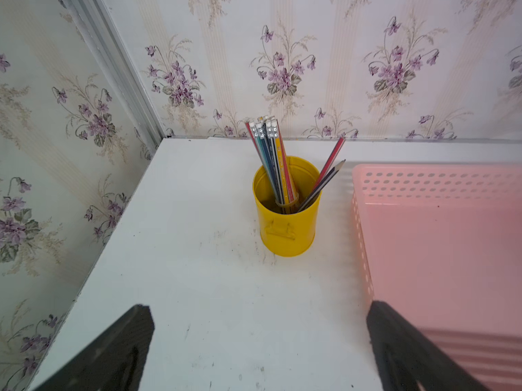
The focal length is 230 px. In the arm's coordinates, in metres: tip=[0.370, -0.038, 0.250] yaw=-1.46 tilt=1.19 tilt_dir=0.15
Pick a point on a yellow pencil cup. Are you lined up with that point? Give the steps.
Yellow pencil cup: pixel (286, 231)
Going straight down, the gripper lands at: (277, 367)
Offset right in the image ≈ 0.019 m
Offset up in the image ≈ 0.122 m
Image right, in the arm's axes = (cos(yaw), sin(yaw)) = (cos(-1.46), sin(-1.46)) = (0.111, -0.994)
Image up, in the arm's axes = (-sin(yaw), cos(yaw)) = (0.994, 0.111)
Move = offset right × image right + offset up × image up = 0.019 × (0.111, -0.994) + 0.122 × (0.994, 0.111) = (0.123, -0.005) m
Target = tip + move = (0.370, -0.038) + (0.123, -0.005) = (0.493, -0.043) m
Length of the move = √(0.123² + (-0.005)²) = 0.123 m
Lined up (within 0.02 m)? 0.123 ≥ 0.02, so no
